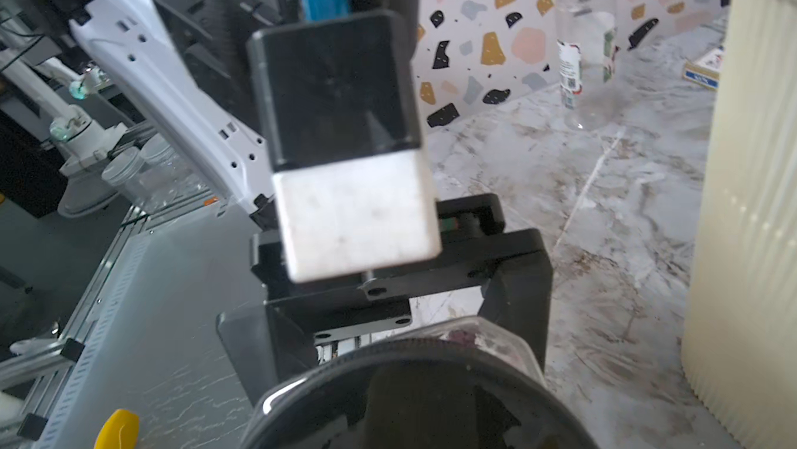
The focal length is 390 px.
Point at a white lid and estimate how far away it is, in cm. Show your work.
Position in the image: (128, 161)
Edges: (106, 181), (140, 152)
Size in the image = √((140 − 106)² + (181 − 152)²) = 45 px
True size ≈ 8.5 cm
Distance from the camera = focal length × true size / size in the image = 390 × 8.5 / 45 = 73.7 cm
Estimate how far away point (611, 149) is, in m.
0.497
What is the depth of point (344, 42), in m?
0.071
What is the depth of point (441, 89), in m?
0.692
